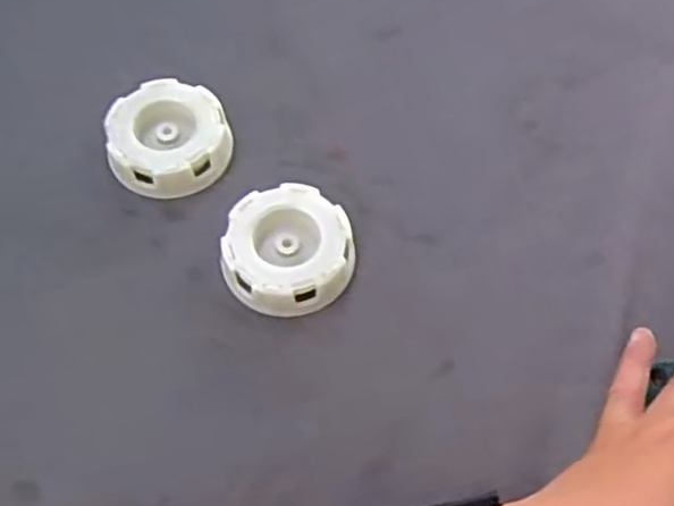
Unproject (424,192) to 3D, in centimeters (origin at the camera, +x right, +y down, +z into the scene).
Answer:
(4.7, -3.2, 42.2)

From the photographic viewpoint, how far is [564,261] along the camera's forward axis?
40.3 cm

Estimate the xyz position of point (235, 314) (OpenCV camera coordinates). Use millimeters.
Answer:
(-51, 31, 398)

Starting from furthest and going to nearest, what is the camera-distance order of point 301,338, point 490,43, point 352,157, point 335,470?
point 490,43, point 352,157, point 301,338, point 335,470

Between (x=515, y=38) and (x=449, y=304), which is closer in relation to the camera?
(x=449, y=304)

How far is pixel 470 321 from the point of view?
392mm

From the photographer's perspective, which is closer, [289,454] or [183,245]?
[289,454]

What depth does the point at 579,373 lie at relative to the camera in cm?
37.8

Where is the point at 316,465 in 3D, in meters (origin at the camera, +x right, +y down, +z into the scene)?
(-0.009, 0.095, 0.355)

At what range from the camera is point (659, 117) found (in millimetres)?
454

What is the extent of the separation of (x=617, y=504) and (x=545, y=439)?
0.091m

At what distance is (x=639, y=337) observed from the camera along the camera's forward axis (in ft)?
1.170

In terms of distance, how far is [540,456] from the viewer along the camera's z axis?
358 mm

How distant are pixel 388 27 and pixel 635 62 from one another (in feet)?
0.493

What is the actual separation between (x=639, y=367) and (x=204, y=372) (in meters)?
0.200

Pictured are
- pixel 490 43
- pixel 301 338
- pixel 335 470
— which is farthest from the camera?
pixel 490 43

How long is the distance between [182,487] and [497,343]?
0.162 metres

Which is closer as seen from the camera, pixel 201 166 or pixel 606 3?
pixel 201 166

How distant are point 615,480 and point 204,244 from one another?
0.232m

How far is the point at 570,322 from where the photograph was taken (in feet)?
1.282

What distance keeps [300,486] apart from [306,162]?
17.6cm

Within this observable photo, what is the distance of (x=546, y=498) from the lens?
0.914 ft

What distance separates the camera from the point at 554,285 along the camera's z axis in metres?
0.399
